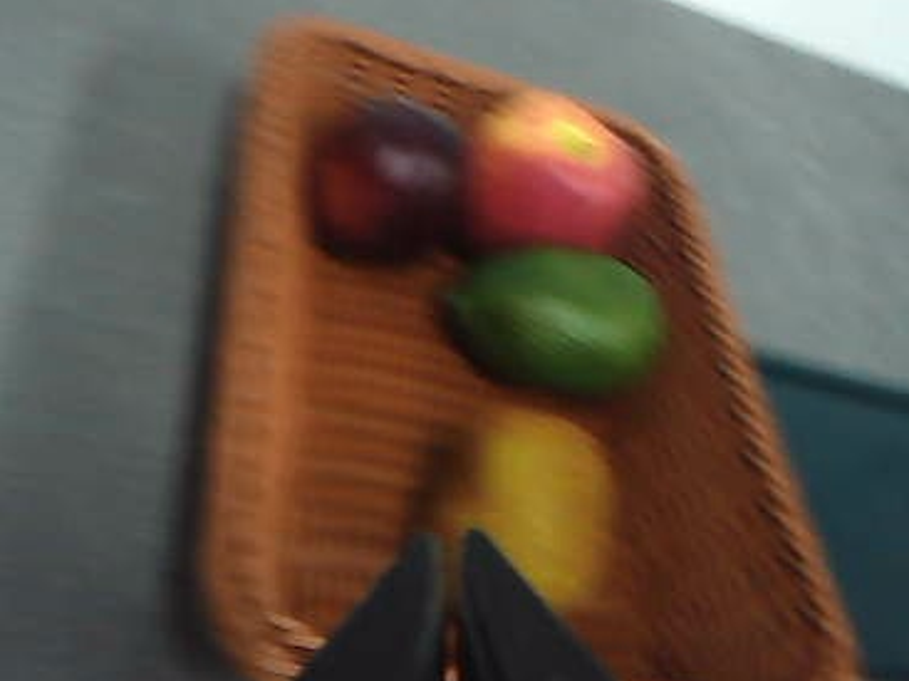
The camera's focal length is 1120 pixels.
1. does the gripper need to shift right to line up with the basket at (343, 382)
no
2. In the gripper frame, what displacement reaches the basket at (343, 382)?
left 1.5in; down 3.7in; forward 10.0in
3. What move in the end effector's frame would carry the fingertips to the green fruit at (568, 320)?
right 1.6in; down 3.0in; forward 10.4in
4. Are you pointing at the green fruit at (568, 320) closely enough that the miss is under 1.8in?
no
